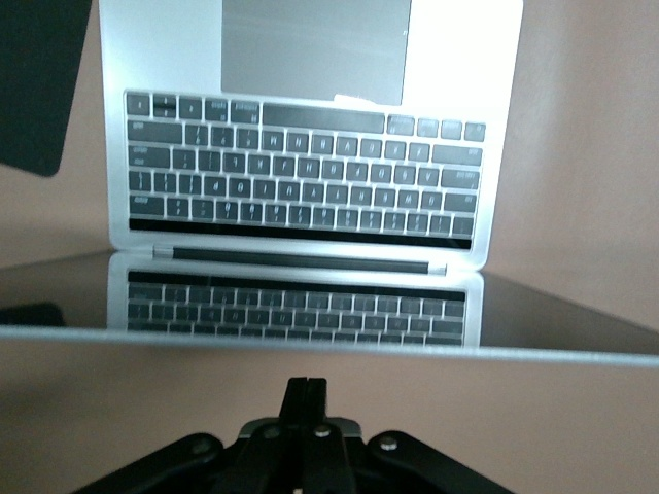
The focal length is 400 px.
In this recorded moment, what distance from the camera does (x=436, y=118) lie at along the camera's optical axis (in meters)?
0.305

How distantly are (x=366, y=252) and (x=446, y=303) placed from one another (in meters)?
0.078

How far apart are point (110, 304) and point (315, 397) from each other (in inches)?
8.62

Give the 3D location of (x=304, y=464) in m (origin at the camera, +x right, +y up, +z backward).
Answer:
(-0.007, -0.051, -0.095)

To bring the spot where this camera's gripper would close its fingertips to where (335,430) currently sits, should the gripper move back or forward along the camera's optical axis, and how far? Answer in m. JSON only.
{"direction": "back", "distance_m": 0.046}

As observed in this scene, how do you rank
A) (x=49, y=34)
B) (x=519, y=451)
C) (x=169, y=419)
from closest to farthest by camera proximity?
(x=49, y=34)
(x=169, y=419)
(x=519, y=451)

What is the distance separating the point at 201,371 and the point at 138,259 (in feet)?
0.350

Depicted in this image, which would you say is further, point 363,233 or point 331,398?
point 331,398

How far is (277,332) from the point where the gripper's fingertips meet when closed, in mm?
146

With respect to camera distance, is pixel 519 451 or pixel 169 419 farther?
pixel 519 451

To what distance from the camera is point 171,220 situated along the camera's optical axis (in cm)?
30.8

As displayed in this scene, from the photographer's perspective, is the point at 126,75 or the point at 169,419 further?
the point at 169,419

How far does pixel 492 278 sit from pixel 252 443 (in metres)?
0.277

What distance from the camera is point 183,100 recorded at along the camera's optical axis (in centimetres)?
29.2

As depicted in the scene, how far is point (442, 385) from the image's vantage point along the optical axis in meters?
0.354

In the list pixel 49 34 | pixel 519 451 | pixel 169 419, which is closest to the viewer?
pixel 49 34

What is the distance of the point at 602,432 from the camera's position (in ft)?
1.226

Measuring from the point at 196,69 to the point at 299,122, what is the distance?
83 mm

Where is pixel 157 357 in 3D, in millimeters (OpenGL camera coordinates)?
(-148, -89, -334)

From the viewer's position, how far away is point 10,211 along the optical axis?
0.998ft

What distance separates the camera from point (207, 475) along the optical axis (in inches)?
4.10

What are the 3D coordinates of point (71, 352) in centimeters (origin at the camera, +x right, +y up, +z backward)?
(-21.7, -8.4, -32.8)

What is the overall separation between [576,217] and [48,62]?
0.425 metres

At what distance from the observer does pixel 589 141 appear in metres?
0.319

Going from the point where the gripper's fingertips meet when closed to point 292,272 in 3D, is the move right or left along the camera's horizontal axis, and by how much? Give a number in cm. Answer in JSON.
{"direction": "left", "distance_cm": 2.2}

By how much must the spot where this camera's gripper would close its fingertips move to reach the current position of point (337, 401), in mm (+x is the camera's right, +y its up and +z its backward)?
(14, -71, -187)

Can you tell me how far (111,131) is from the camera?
29.4cm
